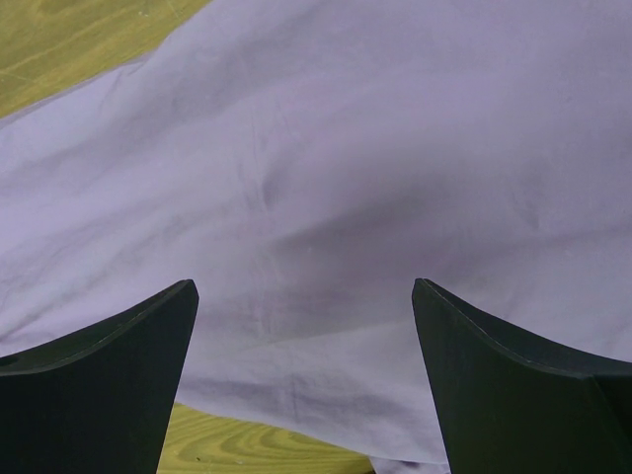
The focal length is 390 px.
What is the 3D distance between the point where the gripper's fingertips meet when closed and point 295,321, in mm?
70

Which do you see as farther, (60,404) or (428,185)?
(428,185)

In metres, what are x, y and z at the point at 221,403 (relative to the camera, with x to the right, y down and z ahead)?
(-0.055, 0.093, 0.219)

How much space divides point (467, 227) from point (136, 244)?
18.3cm

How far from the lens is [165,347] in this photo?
0.120 metres

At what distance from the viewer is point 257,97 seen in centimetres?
19.4

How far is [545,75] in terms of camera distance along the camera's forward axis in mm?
163

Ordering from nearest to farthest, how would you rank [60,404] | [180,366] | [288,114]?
[60,404]
[180,366]
[288,114]

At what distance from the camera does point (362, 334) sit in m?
0.206

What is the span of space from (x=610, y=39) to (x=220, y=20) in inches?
6.78

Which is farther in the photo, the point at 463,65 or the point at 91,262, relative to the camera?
the point at 91,262

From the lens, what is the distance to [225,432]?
24.4 centimetres

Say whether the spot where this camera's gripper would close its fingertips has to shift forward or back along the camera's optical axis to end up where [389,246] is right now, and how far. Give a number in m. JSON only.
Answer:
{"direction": "forward", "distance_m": 0.045}

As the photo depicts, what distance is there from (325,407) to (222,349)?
0.067 m

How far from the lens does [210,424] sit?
0.811 feet

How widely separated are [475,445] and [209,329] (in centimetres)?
16.8

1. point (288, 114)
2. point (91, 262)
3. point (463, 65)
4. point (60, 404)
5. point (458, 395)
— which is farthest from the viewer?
point (91, 262)

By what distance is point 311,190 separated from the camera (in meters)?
0.198

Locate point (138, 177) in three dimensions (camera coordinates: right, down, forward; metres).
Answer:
(-0.102, -0.035, 0.219)

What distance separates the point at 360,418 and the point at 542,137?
0.165 meters

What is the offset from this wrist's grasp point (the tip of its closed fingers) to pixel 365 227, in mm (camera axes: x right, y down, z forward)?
(30, -25, 46)

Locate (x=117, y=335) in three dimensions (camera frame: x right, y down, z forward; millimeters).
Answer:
(-49, 23, 93)

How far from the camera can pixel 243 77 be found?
193 millimetres

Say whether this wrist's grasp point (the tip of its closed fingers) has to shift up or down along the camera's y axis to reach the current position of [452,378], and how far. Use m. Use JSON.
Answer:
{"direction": "down", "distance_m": 0.019}

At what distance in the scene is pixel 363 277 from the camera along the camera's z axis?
201 mm

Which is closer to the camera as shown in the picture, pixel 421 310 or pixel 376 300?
pixel 421 310

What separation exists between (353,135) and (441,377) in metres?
0.118
